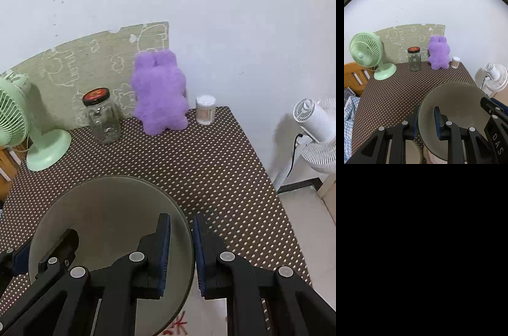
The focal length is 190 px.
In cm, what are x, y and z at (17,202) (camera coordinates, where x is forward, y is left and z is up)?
(39.2, 41.2, -9.2)

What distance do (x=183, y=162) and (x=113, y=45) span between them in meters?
0.361

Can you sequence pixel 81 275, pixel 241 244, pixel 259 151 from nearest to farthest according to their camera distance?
pixel 81 275 → pixel 241 244 → pixel 259 151

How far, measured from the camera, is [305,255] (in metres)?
0.837

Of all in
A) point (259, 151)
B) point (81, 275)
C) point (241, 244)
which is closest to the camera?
point (81, 275)

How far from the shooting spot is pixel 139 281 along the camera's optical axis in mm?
67

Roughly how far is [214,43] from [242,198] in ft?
1.358

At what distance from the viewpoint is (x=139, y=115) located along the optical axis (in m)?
0.472

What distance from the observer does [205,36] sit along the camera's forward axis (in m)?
0.418

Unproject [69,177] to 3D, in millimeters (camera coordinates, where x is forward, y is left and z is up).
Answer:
(434, 249, -22)

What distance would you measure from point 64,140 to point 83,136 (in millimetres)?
60

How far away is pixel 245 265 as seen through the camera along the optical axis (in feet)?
0.222

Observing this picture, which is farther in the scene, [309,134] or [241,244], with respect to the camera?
[309,134]

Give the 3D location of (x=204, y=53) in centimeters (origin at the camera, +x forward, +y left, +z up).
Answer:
(45.5, -9.7, 32.0)

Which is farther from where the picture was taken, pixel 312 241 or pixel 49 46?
pixel 312 241

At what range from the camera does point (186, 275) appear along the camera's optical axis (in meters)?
0.095

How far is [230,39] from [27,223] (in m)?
0.708

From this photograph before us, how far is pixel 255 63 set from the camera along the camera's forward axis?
1.573 feet

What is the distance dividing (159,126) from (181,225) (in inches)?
15.58

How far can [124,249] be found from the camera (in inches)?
5.41

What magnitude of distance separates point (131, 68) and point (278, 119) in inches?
22.59

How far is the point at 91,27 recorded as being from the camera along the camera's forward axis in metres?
0.361
